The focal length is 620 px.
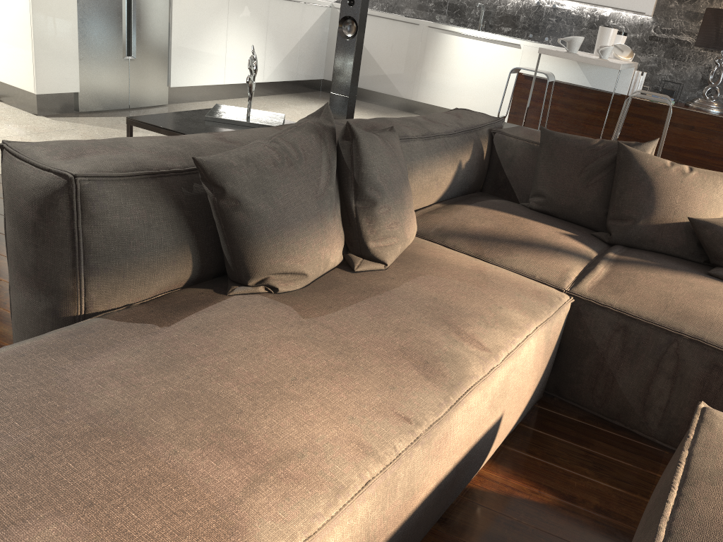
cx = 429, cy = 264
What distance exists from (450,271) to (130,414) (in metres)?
0.98

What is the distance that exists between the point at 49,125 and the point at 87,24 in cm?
81

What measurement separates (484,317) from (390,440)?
55 centimetres

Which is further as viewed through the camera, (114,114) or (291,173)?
(114,114)

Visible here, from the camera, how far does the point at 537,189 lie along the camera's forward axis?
2.52 metres

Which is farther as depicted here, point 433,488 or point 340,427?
point 433,488

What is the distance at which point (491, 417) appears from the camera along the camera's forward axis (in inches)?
56.4

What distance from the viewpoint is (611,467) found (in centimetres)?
176

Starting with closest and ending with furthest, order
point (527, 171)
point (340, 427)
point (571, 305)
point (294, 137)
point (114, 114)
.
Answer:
point (340, 427)
point (294, 137)
point (571, 305)
point (527, 171)
point (114, 114)

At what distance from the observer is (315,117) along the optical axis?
1643 mm

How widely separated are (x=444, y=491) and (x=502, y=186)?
1.72m

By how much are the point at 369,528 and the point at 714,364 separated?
1.14 m

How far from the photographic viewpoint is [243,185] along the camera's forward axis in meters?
1.34

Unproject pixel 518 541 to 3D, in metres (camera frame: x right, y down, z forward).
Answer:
(0.21, 0.64, 1.44)

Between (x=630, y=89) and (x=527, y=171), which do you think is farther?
(x=630, y=89)

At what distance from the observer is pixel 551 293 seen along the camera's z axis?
1.84 m

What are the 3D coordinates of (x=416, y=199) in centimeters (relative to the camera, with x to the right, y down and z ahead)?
(-5, -24, 228)

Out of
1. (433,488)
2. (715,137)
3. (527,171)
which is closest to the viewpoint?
(433,488)

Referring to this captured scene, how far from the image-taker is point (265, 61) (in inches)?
244

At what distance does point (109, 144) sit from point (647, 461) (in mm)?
1650

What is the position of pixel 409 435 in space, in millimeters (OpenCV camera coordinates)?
(-37, 306, 1114)

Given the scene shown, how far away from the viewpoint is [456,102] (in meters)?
6.89

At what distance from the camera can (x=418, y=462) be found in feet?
3.71
